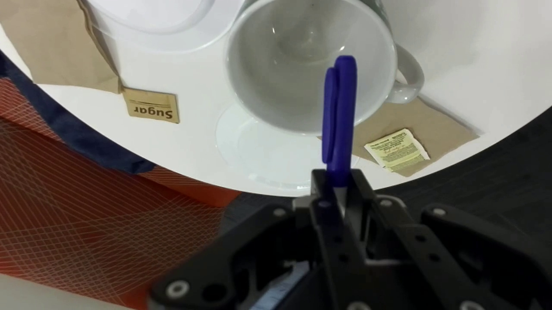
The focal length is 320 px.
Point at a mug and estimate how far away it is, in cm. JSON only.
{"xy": [290, 35], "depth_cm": 28.3}
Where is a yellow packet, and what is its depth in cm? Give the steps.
Pixel: (397, 151)
Endpoints: (375, 160), (419, 142)
Size in the image = sqrt((419 - 375)**2 + (160 - 142)**2) = 48 px
Real size ~ 5.5 cm
Depth = focal length * real size / size in the image = 320 * 5.5 / 48 = 36.7 cm
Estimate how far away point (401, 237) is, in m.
0.10
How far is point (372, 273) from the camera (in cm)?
8.2
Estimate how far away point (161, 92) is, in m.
0.37
